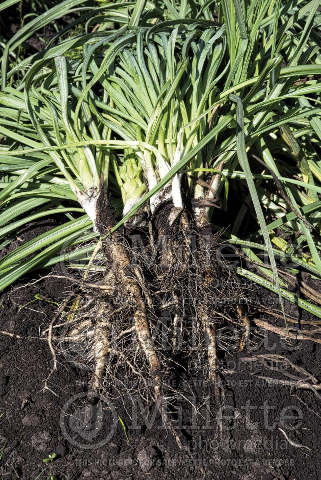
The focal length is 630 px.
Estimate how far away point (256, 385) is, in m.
0.710
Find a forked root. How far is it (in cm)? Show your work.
Position in the image: (140, 325)
Opposite edges: (116, 235), (179, 447)
Apparent size = √((179 − 116)² + (447 − 235)²) = 221 px
Real size ≈ 24.8 cm
Depth = focal length × real size ÷ apparent size = 630 × 24.8 ÷ 221 = 70.7 cm
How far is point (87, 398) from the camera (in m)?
0.688
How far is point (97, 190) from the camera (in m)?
0.754
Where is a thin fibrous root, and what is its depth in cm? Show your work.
Position in the image: (50, 340)
Opposite edges: (46, 389), (69, 295)
Apparent size = √((69 − 46)² + (389 − 295)²) = 97 px
Real size ≈ 11.1 cm
Depth = focal length × real size ÷ apparent size = 630 × 11.1 ÷ 97 = 72.1 cm
